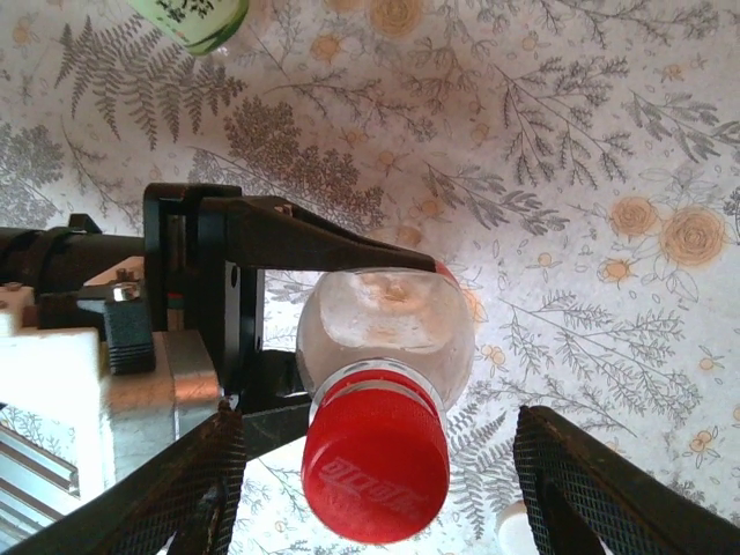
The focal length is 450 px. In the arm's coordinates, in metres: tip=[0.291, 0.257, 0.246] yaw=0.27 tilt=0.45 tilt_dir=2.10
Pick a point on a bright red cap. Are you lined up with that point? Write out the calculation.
Bright red cap: pixel (376, 468)
Where the gripper would land: (381, 432)
Gap right in the picture ≈ -0.001 m
Gap up in the picture ≈ -0.006 m
Picture right, in the arm's axes = (cos(yaw), sin(yaw)) = (cos(0.27), sin(0.27)) = (0.964, 0.267)
Picture up, in the arm's axes = (-sin(yaw), cos(yaw)) = (-0.267, 0.964)
Move = gap right · picture right + gap up · picture up = -0.001 · (0.964, 0.267) + (-0.006) · (-0.267, 0.964) = (0.001, -0.006) m
Goal = tip + move = (0.291, 0.257) + (0.001, -0.006) = (0.292, 0.251) m
Length of the move = √(0.001² + (-0.006)²) = 0.006 m
Lined up (within 0.02 m)? 0.006 < 0.02, so yes
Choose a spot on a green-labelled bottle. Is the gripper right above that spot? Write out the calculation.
Green-labelled bottle: pixel (191, 17)
Where the gripper would land: (381, 432)
Gap right in the picture ≈ -0.129 m
Gap up in the picture ≈ 0.184 m
Picture right, in the arm's axes = (cos(yaw), sin(yaw)) = (cos(0.27), sin(0.27)) = (0.964, 0.267)
Picture up, in the arm's axes = (-sin(yaw), cos(yaw)) = (-0.267, 0.964)
Move = gap right · picture right + gap up · picture up = -0.129 · (0.964, 0.267) + 0.184 · (-0.267, 0.964) = (-0.173, 0.143) m
Goal = tip + move = (0.291, 0.257) + (-0.173, 0.143) = (0.118, 0.400) m
Length of the move = √((-0.173)² + 0.143²) = 0.224 m
Lined up (within 0.02 m)? 0.224 ≥ 0.02, so no
